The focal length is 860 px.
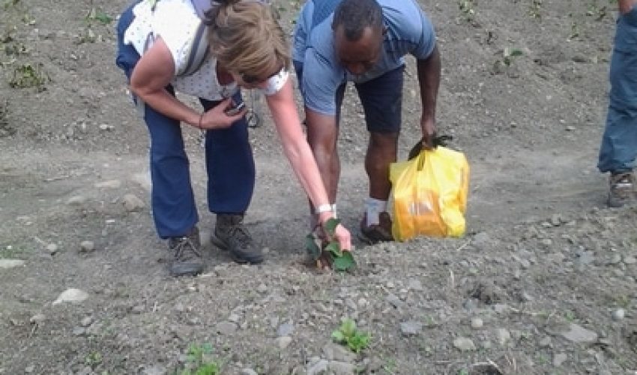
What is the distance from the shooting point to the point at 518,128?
641 centimetres

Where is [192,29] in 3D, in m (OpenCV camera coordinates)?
(-0.48, -0.60, 3.29)

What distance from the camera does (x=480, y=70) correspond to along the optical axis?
6.93 meters

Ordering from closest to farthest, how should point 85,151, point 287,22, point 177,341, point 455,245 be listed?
point 177,341
point 455,245
point 85,151
point 287,22

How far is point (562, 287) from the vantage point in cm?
329

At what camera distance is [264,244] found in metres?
4.52

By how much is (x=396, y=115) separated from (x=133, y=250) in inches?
58.9

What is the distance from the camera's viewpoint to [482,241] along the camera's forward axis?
3.72 meters

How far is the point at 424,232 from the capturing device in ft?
13.4

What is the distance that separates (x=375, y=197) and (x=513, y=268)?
1256 mm

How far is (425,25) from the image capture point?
3887 mm

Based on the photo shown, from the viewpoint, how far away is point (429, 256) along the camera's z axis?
359 cm

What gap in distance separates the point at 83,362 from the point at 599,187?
343 centimetres

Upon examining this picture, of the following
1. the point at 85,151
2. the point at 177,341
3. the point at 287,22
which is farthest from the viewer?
the point at 287,22

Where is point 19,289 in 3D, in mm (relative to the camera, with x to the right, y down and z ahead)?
(-1345, 456, 3855)

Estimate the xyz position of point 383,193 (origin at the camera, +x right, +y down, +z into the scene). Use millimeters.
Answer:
(342, 30, 4535)

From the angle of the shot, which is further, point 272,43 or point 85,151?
point 85,151

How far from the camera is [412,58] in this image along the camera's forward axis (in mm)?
6953

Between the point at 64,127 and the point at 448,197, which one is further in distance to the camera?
the point at 64,127

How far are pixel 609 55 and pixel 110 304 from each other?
17.8 feet

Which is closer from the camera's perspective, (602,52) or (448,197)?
(448,197)

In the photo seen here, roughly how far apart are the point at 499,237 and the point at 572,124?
3028 mm

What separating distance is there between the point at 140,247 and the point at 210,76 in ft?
3.84
